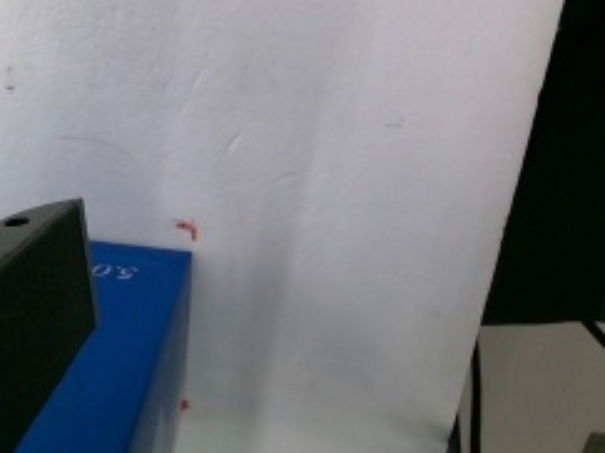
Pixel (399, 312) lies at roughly 26.3 cm from the camera.
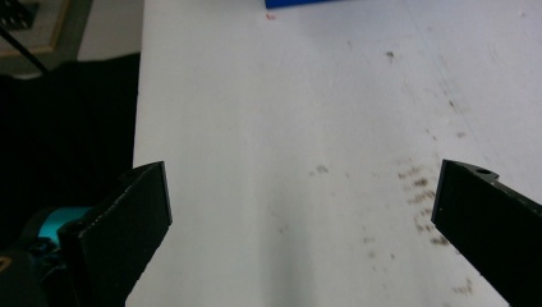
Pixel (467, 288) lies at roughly 19.3 cm from the camera.
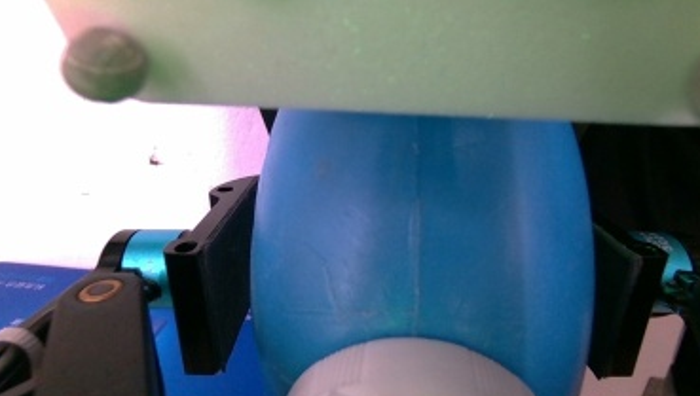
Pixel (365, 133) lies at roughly 6.1 cm from the camera.
